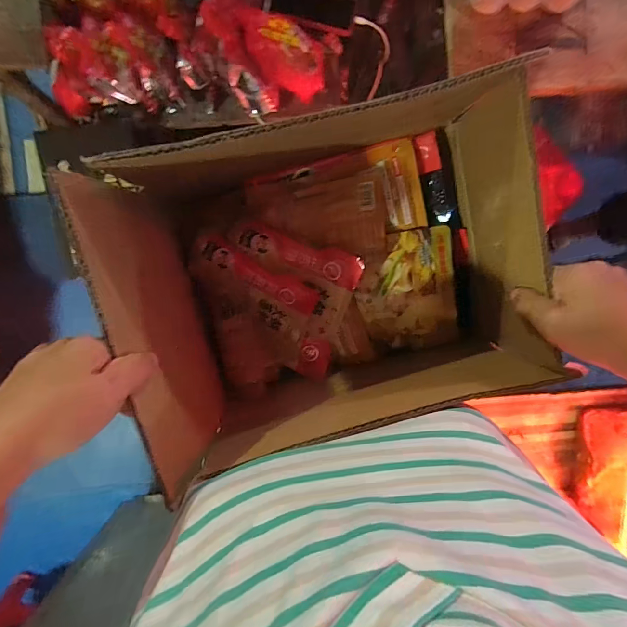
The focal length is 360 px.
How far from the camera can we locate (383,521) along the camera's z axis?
21.6 cm

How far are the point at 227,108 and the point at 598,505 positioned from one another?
3.540ft

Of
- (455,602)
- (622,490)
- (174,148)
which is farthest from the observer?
(622,490)

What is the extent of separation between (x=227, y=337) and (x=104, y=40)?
527 mm

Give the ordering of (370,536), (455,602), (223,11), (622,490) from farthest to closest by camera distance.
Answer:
(622,490), (223,11), (370,536), (455,602)

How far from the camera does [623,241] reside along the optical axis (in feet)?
3.596

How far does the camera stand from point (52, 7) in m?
0.556

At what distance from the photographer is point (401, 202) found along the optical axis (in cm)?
42.7

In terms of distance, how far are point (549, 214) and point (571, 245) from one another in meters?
0.419

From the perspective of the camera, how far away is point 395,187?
422 millimetres

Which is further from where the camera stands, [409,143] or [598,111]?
[598,111]

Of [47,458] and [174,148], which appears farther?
[174,148]

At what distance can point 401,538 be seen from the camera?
19.9 centimetres

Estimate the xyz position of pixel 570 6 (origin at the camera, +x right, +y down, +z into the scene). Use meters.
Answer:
(0.438, -0.523, 0.614)

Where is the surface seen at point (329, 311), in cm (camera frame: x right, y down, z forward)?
(1.9, -0.3, 43.9)

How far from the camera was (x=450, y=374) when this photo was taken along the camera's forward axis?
1.327 feet

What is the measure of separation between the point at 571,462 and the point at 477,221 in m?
0.662

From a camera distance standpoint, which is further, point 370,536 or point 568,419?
point 568,419

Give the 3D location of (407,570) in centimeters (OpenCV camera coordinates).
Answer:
(4.8, 13.0, 18.2)

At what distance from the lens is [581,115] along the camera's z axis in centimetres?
130.2

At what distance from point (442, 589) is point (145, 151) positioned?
0.303 meters

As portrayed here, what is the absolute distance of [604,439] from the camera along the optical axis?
72.5 cm

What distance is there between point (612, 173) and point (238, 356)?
73.19 inches
